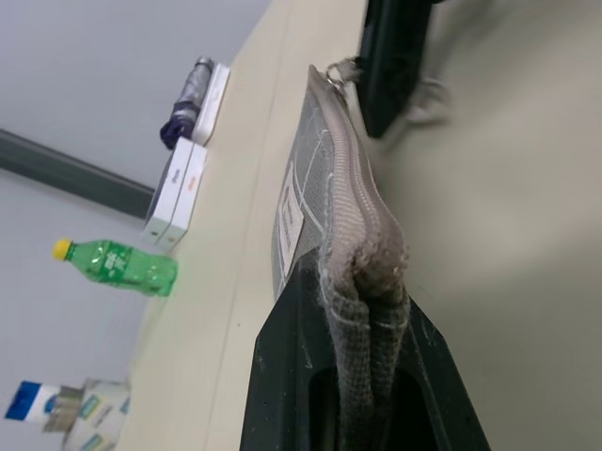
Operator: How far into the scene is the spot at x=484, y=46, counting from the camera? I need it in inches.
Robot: approx. 6.0 inches
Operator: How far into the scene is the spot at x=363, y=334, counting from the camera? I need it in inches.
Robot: approx. 2.2 inches
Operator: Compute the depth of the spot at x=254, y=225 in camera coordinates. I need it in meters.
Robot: approx. 0.317 meters
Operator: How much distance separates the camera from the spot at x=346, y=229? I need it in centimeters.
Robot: approx. 6.3 centimeters
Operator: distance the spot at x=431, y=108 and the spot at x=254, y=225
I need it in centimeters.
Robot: approx. 18.7 centimeters
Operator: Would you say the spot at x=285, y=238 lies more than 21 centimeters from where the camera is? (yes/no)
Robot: no
